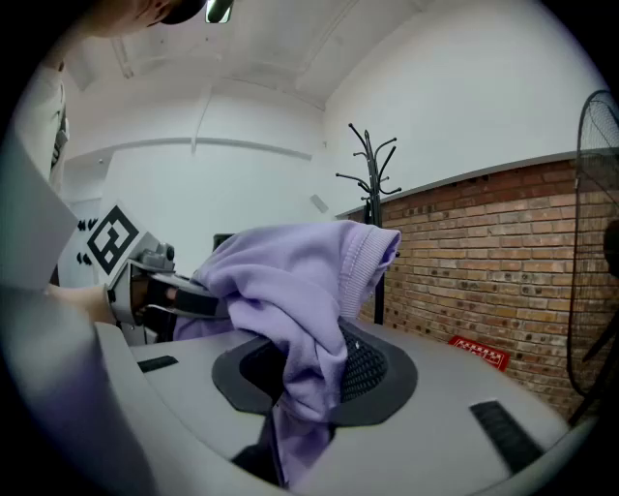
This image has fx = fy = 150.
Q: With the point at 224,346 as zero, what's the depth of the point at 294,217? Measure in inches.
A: about 54.7 inches
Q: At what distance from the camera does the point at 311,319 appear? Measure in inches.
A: about 3.3 inches
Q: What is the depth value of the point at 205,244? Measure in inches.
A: about 42.5 inches
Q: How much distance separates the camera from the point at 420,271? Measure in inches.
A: about 33.0 inches
